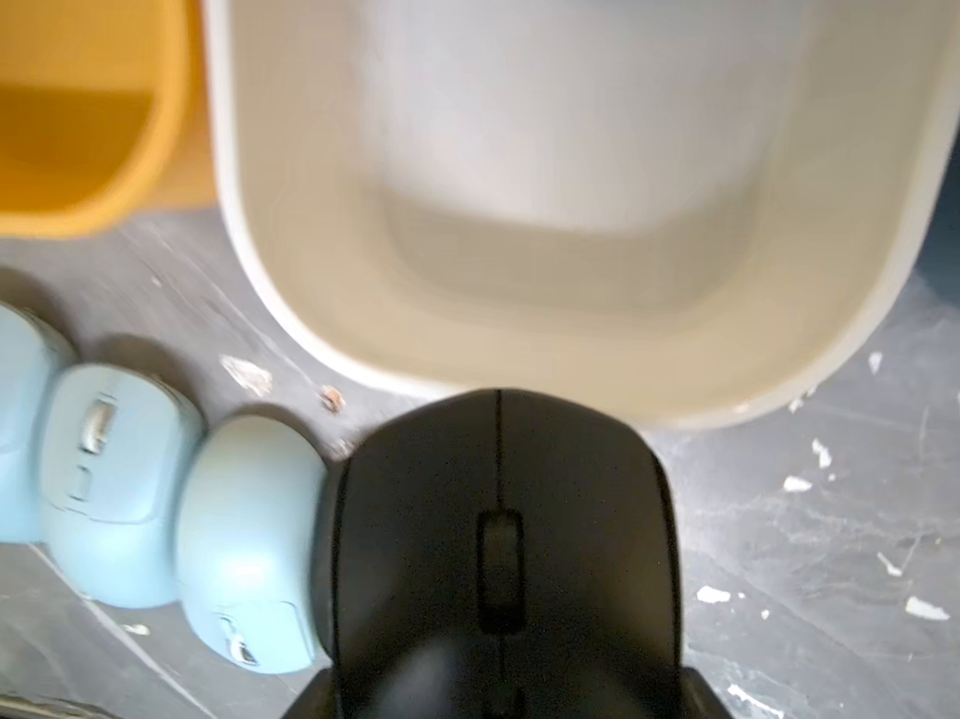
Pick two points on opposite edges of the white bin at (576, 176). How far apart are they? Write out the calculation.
Real size ≈ 16.5 cm
Edge pixels: (218, 181), (939, 181)
Apparent size = 939 − 218 = 721 px
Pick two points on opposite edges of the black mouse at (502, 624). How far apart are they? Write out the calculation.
Real size ≈ 4.9 cm
Edge pixels: (331, 624), (680, 624)
Apparent size = 680 − 331 = 349 px
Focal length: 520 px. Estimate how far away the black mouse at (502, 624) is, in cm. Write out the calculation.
Depth = focal length × real size ÷ apparent size = 520 × 4.9 ÷ 349 = 7.3 cm
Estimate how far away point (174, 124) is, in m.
0.129
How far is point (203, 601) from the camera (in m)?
0.200
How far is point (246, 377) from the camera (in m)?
0.211
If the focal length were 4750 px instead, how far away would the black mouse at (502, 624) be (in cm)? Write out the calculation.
Depth = focal length × real size ÷ apparent size = 4750 × 4.9 ÷ 349 = 66.7 cm
